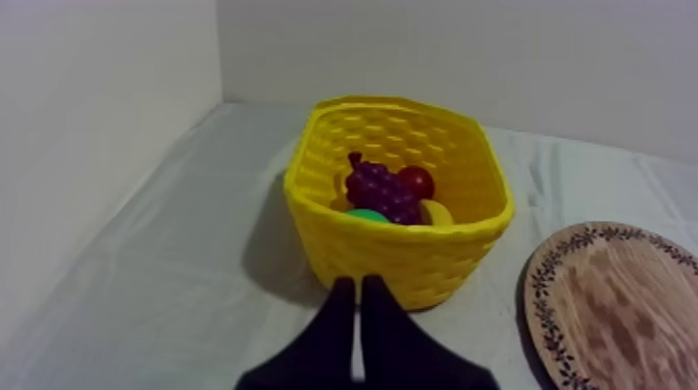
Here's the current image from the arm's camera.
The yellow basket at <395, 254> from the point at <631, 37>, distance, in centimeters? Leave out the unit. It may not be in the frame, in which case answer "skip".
62.2
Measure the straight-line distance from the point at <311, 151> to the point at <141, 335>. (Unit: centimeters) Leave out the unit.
25.0
